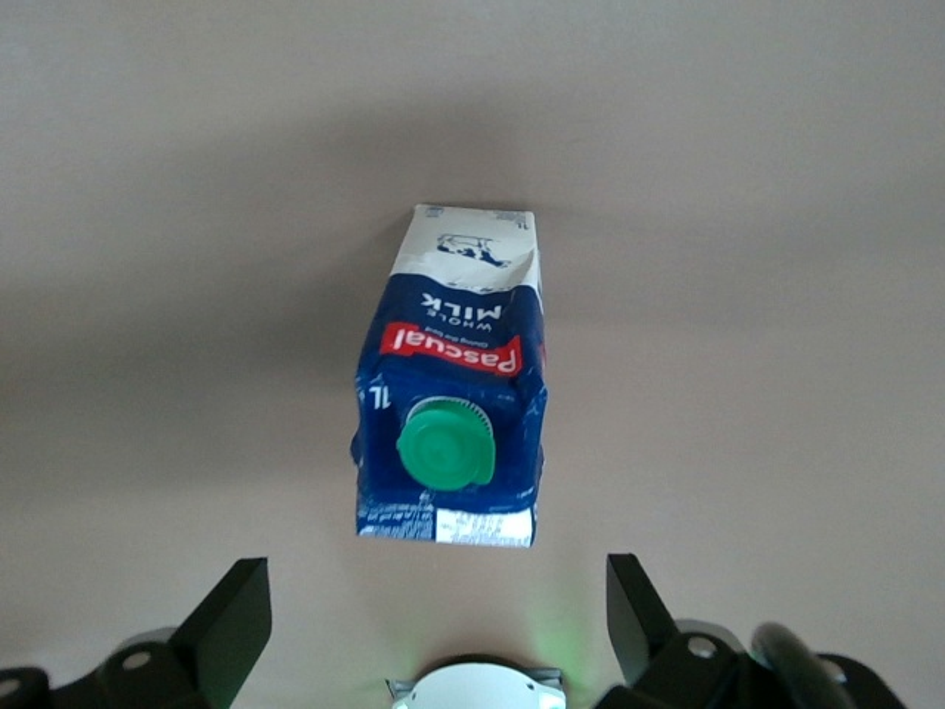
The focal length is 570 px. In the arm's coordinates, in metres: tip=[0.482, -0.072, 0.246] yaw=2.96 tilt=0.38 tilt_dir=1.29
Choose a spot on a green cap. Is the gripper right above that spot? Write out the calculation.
Green cap: at (445, 443)
Spot straight below the gripper: (448, 468)
Offset right in the picture ≈ -0.001 m
Offset up in the picture ≈ 0.008 m
Picture right, in the arm's axes = (cos(yaw), sin(yaw)) = (cos(2.96), sin(2.96)) = (-0.984, 0.181)
Picture up, in the arm's axes = (-sin(yaw), cos(yaw)) = (-0.181, -0.984)
Move = offset right · picture right + offset up · picture up = -0.001 · (-0.984, 0.181) + 0.008 · (-0.181, -0.984) = (0.000, -0.008) m
New position = tip + move = (0.482, -0.072) + (0.000, -0.008) = (0.482, -0.080) m
Length of the move = √(0.000² + (-0.008)²) = 0.008 m
Lined up (within 0.02 m)? 0.008 < 0.02, so yes
